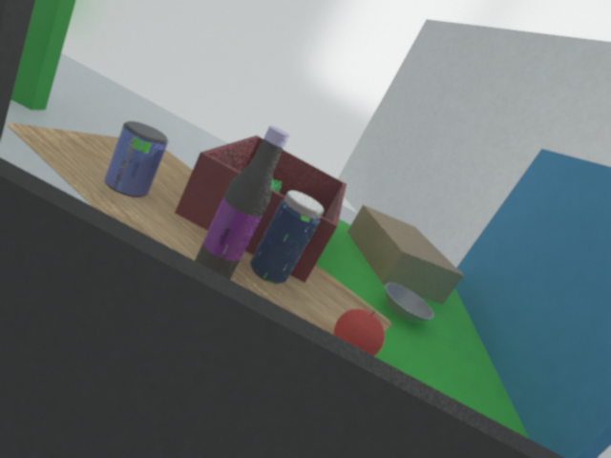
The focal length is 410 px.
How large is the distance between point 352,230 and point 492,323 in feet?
1.314

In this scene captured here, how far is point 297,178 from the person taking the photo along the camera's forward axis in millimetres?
1055

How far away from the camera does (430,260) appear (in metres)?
0.924

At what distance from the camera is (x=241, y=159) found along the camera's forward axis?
3.193 feet

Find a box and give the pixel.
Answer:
[403, 255]

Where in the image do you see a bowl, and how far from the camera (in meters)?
(407,302), 0.854 meters

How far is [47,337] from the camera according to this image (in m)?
0.289

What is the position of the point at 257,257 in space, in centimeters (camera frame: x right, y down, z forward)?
(-7.7, 4.5, 66.5)

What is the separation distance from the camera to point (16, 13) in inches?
65.16

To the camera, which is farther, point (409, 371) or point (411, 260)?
point (411, 260)

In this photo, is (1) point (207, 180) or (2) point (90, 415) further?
(1) point (207, 180)

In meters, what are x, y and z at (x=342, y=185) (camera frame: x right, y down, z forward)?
(0.091, -0.108, 1.028)

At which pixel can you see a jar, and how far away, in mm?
(285,238), 636 mm

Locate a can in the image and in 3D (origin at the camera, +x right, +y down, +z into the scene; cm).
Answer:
(136, 159), at (-27.3, -11.2, 66.8)

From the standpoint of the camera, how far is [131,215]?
0.647 metres

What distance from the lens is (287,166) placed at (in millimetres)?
1049

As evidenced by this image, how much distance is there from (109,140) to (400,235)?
687mm

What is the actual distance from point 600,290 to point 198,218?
2.194ft

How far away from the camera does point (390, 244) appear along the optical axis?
36.66 inches

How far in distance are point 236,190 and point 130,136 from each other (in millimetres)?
233

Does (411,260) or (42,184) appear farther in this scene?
(411,260)
